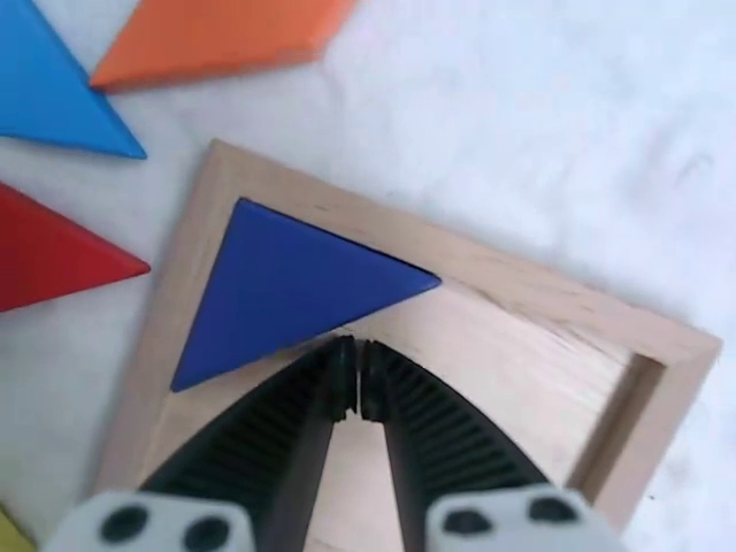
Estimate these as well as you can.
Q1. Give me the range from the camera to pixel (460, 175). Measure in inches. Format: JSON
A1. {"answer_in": 4.5}

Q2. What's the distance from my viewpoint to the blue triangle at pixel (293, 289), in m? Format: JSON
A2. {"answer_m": 0.118}

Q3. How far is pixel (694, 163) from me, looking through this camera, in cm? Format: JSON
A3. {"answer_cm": 11.4}

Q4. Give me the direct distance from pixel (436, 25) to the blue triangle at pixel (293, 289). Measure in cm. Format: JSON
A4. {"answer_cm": 6.5}

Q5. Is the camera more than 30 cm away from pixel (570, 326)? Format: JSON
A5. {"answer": false}

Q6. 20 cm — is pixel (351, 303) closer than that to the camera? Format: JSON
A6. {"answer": true}

